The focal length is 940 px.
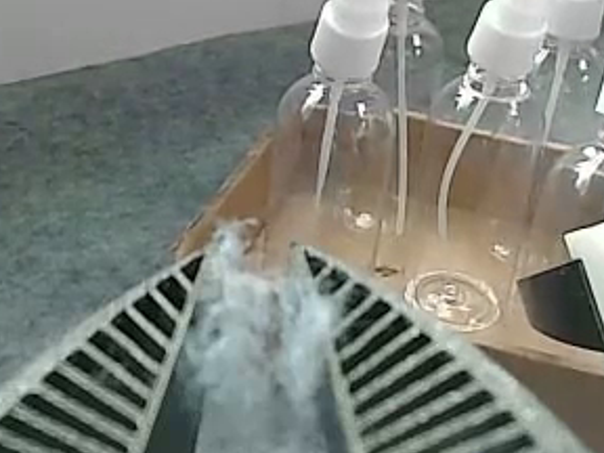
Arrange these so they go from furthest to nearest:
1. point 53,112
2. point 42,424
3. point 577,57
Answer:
point 53,112 > point 577,57 > point 42,424

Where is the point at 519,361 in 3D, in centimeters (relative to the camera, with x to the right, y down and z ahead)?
(7.1, 4.4, 31.9)

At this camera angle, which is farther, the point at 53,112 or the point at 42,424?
the point at 53,112

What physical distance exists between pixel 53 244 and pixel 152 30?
22.4 cm

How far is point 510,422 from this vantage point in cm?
9.8

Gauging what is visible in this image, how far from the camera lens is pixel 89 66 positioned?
23.17 inches

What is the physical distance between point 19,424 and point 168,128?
1.503 feet

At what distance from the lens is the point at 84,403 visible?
10.3cm

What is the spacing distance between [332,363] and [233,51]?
58.5 centimetres

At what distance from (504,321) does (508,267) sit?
0.144 feet

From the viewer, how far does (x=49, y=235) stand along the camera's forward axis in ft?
1.413

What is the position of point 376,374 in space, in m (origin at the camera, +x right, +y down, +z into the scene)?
(0.008, 0.016, 0.108)

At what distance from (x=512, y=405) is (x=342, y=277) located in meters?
0.031

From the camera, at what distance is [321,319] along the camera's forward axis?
0.118 meters

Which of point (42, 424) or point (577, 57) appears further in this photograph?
point (577, 57)

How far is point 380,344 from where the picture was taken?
11.1 cm

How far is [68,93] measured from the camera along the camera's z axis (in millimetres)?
574

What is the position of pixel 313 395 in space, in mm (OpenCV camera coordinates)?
(1, 20, 114)

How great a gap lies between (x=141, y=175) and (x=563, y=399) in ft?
0.830

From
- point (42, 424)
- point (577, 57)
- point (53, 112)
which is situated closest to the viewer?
point (42, 424)

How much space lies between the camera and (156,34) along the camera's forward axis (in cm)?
60.5

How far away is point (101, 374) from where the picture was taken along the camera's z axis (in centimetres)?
10.8
